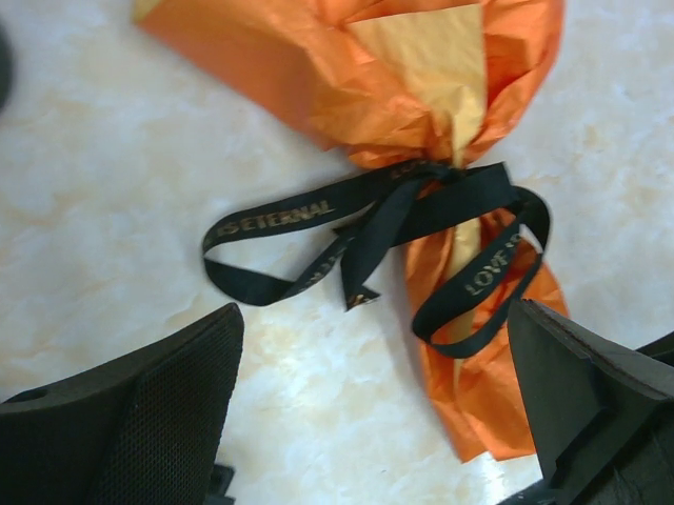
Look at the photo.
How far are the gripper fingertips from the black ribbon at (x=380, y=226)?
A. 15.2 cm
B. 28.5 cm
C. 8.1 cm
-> A. 15.2 cm
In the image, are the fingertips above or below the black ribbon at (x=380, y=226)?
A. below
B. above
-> A. below
